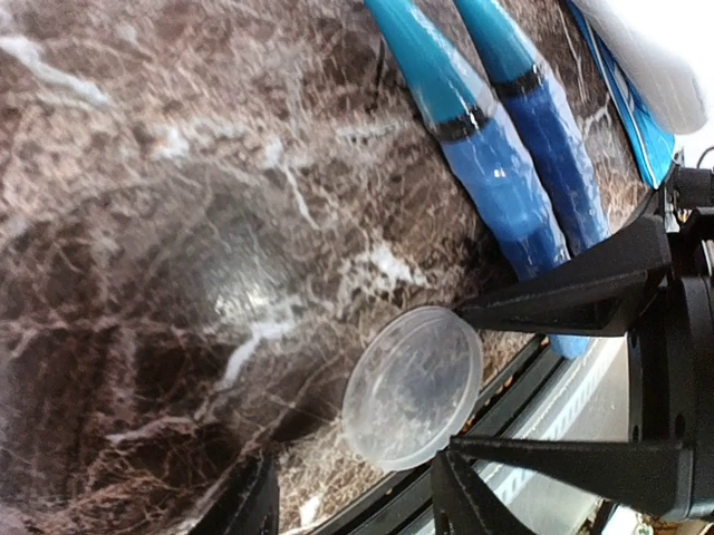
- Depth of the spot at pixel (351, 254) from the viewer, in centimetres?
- approx. 11.3 centimetres
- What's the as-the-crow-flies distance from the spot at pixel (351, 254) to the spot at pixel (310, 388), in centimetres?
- approx. 4.2 centimetres
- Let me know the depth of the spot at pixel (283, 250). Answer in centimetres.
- approx. 10.0 centimetres
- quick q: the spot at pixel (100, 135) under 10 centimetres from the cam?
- yes
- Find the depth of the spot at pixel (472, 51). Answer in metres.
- approx. 0.129 metres
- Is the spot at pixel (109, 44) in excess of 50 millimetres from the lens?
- yes
